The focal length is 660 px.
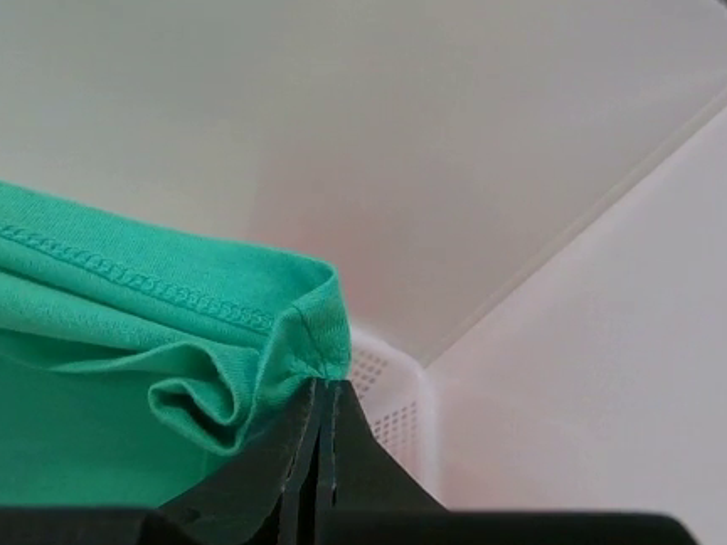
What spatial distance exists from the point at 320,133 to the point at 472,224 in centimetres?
17.0

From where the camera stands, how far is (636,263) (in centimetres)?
54.6

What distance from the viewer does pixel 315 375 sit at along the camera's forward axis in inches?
5.95

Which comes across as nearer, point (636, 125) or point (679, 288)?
point (679, 288)

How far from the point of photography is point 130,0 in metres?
0.507

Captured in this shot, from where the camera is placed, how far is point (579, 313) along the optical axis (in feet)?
1.918

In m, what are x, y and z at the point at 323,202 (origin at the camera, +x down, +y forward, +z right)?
(-0.065, 0.632, -0.038)

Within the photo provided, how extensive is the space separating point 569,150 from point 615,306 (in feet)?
0.456

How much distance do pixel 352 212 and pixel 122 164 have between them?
219mm

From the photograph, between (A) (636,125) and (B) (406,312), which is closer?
(A) (636,125)

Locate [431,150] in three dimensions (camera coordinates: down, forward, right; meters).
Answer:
(-0.106, 0.584, 0.059)

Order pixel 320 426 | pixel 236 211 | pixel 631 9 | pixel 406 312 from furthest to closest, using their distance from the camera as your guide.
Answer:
1. pixel 406 312
2. pixel 236 211
3. pixel 631 9
4. pixel 320 426

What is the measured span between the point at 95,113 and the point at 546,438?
48.0cm

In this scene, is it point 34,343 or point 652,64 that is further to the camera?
point 652,64

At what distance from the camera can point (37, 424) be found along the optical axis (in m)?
0.167

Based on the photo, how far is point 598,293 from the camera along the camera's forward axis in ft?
1.885

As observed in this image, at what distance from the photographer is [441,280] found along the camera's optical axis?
69.3 cm

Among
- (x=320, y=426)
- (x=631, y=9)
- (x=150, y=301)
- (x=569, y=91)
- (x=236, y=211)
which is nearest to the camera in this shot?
(x=320, y=426)

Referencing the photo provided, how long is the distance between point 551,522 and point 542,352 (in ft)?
1.966

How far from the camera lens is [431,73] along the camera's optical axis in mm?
534

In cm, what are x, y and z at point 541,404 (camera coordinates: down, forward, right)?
(11.7, 58.1, 15.7)

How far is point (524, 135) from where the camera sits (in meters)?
0.567

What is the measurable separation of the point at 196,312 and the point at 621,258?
0.481 meters
